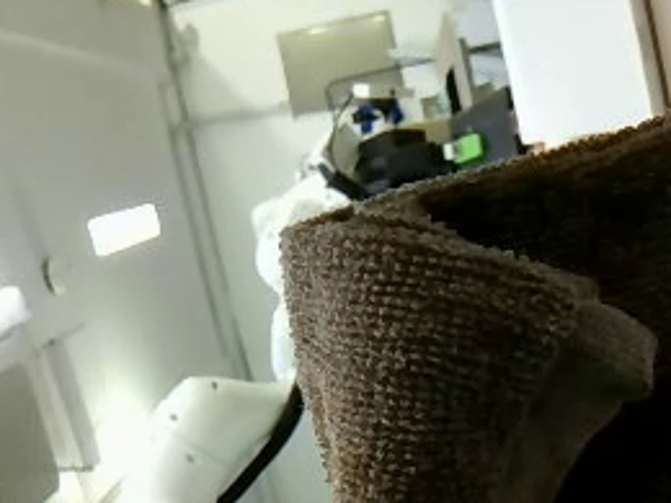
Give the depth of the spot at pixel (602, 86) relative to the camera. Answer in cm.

roughly 62.0 cm

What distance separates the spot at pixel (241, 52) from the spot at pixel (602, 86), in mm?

roughly 5519 mm

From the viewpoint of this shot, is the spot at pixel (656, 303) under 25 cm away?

yes

